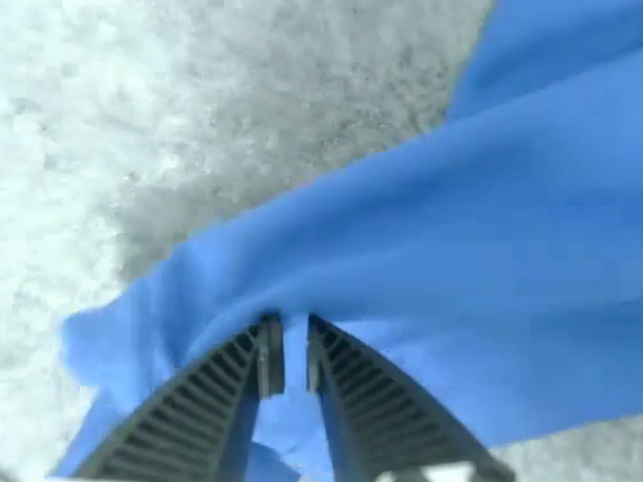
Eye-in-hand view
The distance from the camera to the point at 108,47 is 162 millimetres.
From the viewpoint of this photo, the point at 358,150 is 157 millimetres away.
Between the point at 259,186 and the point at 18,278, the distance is 98 millimetres.
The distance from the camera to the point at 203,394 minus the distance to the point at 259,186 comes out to -65 millimetres.
